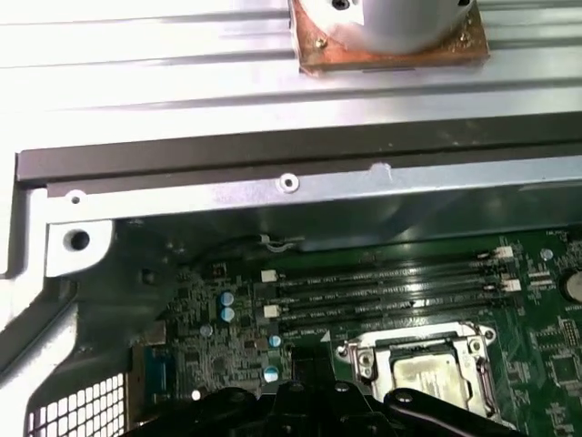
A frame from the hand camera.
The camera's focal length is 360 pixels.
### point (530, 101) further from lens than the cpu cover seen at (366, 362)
Yes.

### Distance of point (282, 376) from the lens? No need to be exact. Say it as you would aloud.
Twenty-one centimetres.

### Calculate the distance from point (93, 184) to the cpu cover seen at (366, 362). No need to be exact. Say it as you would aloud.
Eighteen centimetres.

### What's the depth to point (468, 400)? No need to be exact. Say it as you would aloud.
Twenty-one centimetres.

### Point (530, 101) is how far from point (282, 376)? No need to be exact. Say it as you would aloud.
Twenty-nine centimetres.

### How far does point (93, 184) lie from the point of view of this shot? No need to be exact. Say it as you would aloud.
Nine centimetres.

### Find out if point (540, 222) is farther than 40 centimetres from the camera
No.

